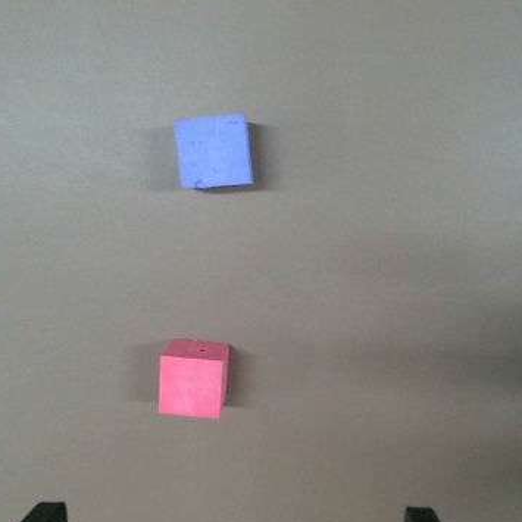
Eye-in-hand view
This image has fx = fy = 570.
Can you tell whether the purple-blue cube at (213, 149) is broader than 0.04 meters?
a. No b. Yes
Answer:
b. Yes
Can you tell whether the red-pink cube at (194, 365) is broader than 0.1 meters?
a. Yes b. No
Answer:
b. No
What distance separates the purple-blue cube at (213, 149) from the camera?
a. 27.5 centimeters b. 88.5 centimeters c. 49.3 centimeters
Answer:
c. 49.3 centimeters
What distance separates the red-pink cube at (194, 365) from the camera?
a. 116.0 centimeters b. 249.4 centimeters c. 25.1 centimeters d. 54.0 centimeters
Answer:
d. 54.0 centimeters
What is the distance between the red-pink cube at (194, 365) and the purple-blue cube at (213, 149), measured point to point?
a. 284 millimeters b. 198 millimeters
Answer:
b. 198 millimeters
